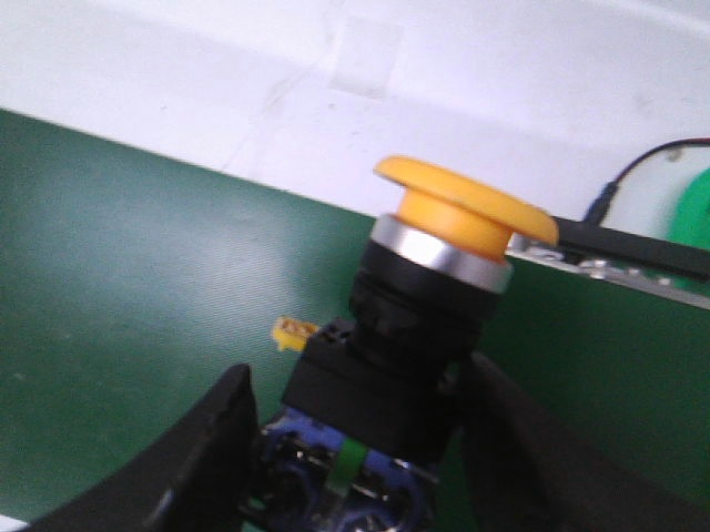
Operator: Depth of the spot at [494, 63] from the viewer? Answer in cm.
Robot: The spot at [494, 63] sits about 29.7 cm away.
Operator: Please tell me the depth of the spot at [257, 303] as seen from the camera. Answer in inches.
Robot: The depth is 8.6 in.
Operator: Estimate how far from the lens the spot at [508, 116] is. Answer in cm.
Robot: Around 29.5 cm.
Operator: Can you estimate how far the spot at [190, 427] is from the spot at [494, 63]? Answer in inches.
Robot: roughly 10.5 in
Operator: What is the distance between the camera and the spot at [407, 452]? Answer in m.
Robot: It's 0.099 m away.
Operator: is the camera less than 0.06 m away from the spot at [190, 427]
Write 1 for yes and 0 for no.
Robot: 0
